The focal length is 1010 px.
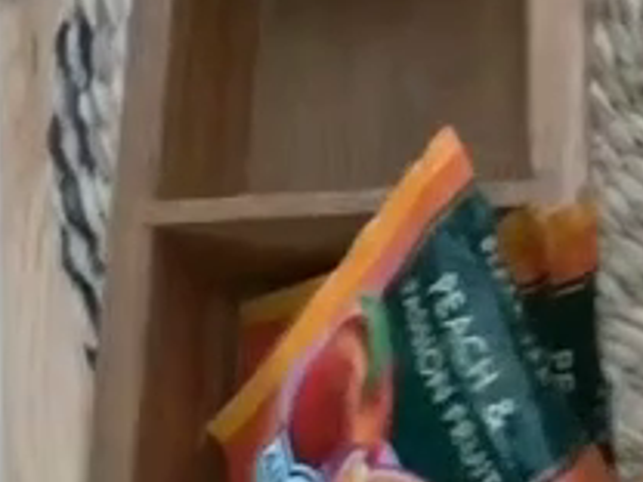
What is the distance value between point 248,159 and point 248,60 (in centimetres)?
2.1

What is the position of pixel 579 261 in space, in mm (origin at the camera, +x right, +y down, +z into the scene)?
(34, 3, 130)

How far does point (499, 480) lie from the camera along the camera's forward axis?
0.122 metres

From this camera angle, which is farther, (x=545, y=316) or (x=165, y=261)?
(x=165, y=261)

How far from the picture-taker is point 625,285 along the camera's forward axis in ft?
0.636

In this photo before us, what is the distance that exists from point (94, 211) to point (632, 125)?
0.392 feet

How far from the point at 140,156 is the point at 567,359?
8.5 centimetres

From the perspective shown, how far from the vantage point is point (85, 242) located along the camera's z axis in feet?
0.767

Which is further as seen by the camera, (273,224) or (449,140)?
(273,224)

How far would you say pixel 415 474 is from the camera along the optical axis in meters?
0.132

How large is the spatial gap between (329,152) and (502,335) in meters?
0.091

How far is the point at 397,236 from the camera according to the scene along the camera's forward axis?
0.149 m

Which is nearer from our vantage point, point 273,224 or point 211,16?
point 273,224

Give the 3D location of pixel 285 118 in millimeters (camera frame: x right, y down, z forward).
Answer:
(-7, -25, 217)

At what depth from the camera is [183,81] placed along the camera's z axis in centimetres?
18.8

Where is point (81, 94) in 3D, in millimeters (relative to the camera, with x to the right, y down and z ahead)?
(-54, -33, 246)

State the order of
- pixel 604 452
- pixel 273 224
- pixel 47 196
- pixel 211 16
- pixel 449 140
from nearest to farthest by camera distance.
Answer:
pixel 604 452 < pixel 449 140 < pixel 273 224 < pixel 211 16 < pixel 47 196

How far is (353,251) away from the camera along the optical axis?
0.156m

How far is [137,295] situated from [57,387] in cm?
7.0

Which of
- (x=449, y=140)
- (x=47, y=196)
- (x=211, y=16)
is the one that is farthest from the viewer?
(x=47, y=196)

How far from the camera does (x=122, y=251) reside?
172 mm

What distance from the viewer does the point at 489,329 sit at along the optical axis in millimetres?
131

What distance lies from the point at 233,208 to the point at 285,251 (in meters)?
0.013
